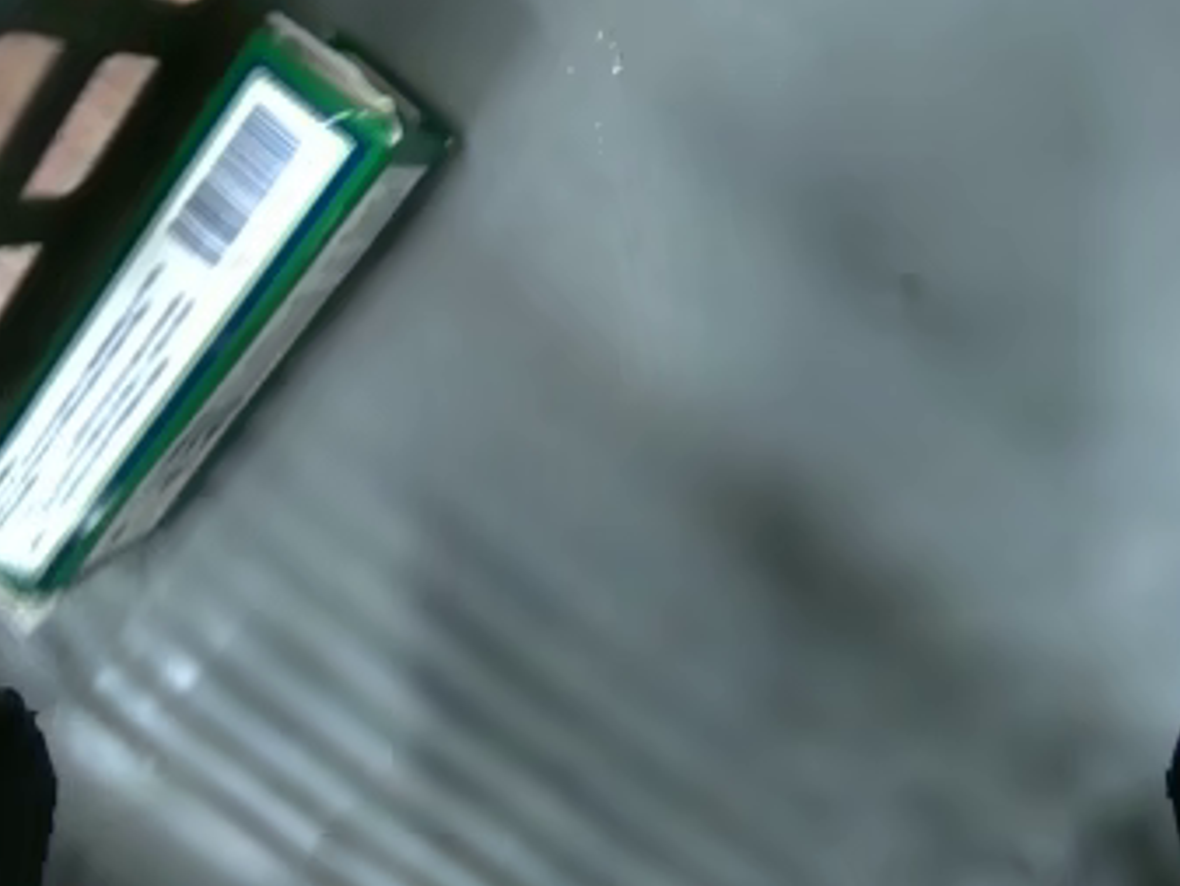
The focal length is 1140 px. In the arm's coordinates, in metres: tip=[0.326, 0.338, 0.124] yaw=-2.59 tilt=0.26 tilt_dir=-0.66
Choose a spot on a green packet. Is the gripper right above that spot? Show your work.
Green packet: at (309, 152)
Where the gripper would land: (673, 415)
Error right in the image ~ -0.051 m
Error up in the image ~ 0.045 m
Image right, in the arm's axes = (cos(yaw), sin(yaw)) = (cos(-2.59), sin(-2.59)) = (-0.852, -0.524)
Image up, in the arm's axes = (-sin(yaw), cos(yaw)) = (0.524, -0.852)
Move = error right * image right + error up * image up = -0.051 * (-0.852, -0.524) + 0.045 * (0.524, -0.852) = (0.067, -0.012) m
Target = tip + move = (0.326, 0.338) + (0.067, -0.012) = (0.393, 0.326) m
Length of the move = sqrt(0.067**2 + (-0.012)**2) = 0.068 m
Lined up (within 0.02 m)? 0.068 >= 0.02, so no
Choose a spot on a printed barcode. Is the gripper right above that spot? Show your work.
Printed barcode: at (215, 215)
Where the gripper would land: (673, 415)
Error right in the image ~ -0.064 m
Error up in the image ~ 0.037 m
Image right, in the arm's axes = (cos(yaw), sin(yaw)) = (cos(-2.59), sin(-2.59)) = (-0.852, -0.524)
Image up, in the arm's axes = (-sin(yaw), cos(yaw)) = (0.524, -0.852)
Move = error right * image right + error up * image up = -0.064 * (-0.852, -0.524) + 0.037 * (0.524, -0.852) = (0.074, 0.002) m
Target = tip + move = (0.326, 0.338) + (0.074, 0.002) = (0.400, 0.340) m
Length of the move = sqrt(0.074**2 + 0.002**2) = 0.074 m
Lined up (within 0.02 m)? 0.074 >= 0.02, so no
